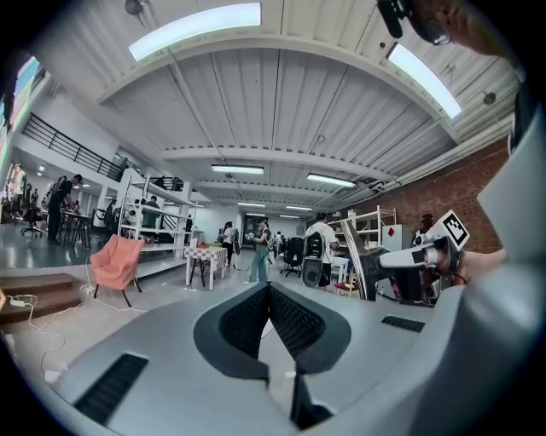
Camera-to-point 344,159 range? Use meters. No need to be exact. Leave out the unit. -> 2.5
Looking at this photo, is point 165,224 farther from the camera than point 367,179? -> Yes
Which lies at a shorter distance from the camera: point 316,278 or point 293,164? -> point 316,278
